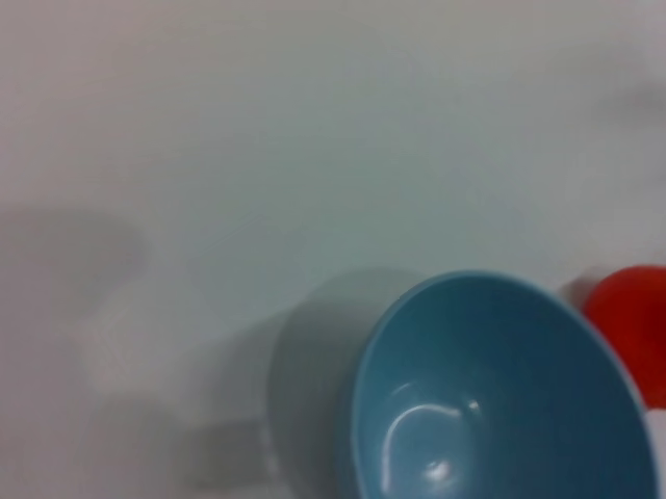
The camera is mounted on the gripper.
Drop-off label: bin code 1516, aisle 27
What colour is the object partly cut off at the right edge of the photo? The object at the right edge is red.
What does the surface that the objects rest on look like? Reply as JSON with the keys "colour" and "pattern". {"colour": "white", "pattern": "plain"}
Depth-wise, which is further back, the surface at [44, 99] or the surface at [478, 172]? The surface at [478, 172]
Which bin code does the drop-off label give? The label gives bin code 1516.
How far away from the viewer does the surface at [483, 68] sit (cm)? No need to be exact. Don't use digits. Forty-three centimetres
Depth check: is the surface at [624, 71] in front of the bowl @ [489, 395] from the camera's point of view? Nope
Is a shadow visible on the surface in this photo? Yes, there is a shadow.
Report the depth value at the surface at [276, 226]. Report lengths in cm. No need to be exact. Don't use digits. Thirty-two centimetres
